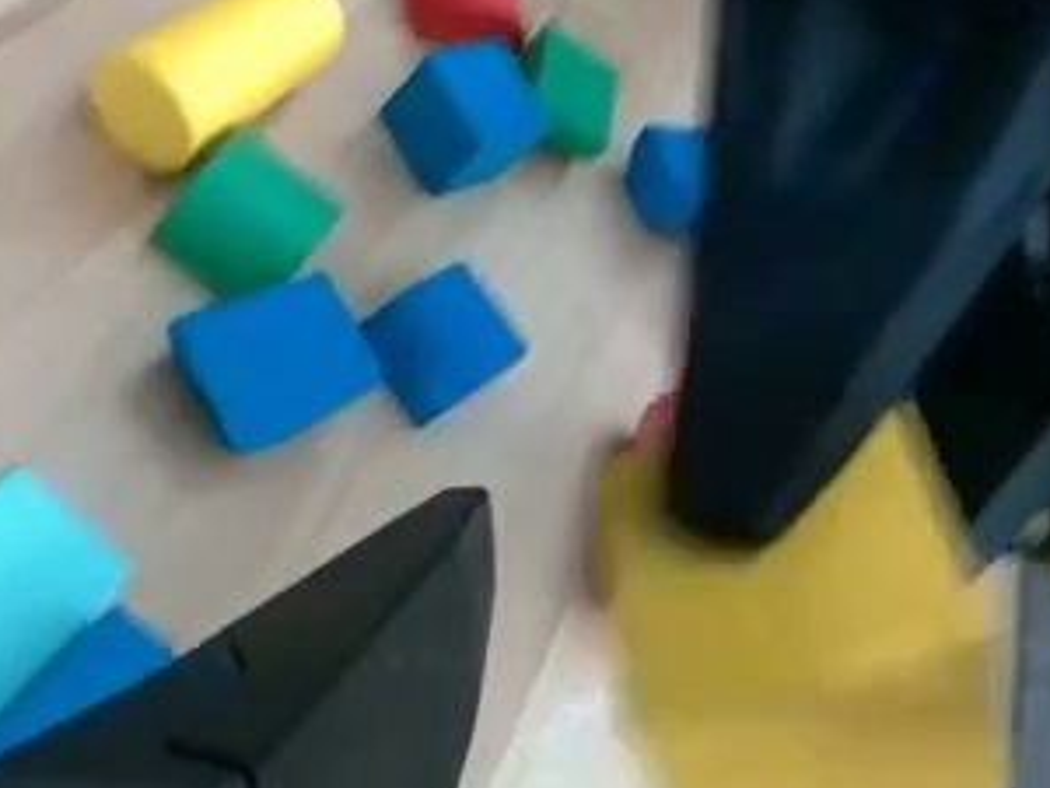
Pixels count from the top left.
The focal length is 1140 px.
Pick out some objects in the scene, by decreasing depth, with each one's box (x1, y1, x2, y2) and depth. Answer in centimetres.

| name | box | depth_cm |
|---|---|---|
| green cube | [525, 25, 620, 161] | 35.3 |
| blue cube | [382, 42, 550, 196] | 30.6 |
| blue cube | [364, 263, 528, 427] | 27.8 |
| green cube | [150, 130, 343, 301] | 25.6 |
| blue cube | [168, 273, 382, 452] | 24.1 |

